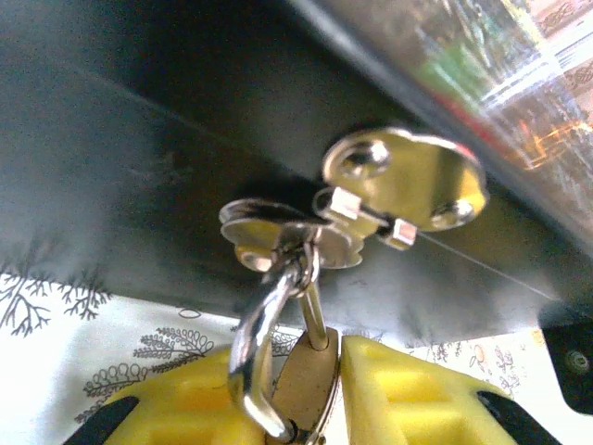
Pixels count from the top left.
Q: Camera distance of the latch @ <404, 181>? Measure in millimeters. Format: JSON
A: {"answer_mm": 50}
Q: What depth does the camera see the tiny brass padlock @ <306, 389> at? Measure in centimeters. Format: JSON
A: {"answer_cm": 8.3}
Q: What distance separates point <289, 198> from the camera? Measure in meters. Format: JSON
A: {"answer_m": 0.055}
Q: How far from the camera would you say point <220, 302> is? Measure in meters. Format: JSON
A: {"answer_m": 0.094}
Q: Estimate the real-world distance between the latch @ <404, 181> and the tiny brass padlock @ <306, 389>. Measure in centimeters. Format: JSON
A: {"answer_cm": 5.7}
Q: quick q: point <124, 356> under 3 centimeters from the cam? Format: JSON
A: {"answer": false}
